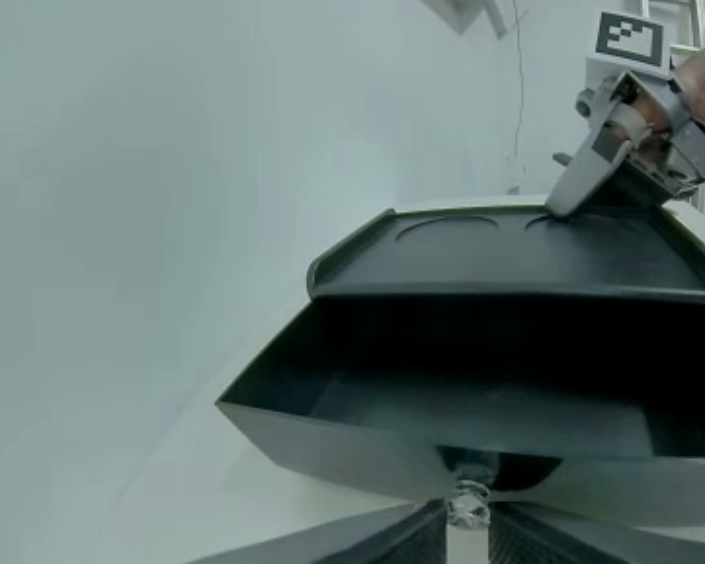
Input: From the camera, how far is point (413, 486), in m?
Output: about 0.107 metres
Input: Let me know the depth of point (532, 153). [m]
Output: about 1.616 metres
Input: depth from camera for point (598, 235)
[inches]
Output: about 5.7 inches
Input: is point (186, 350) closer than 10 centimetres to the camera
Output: no
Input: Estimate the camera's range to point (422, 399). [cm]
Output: about 15.6 centimetres
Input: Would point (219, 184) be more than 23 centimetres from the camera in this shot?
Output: yes
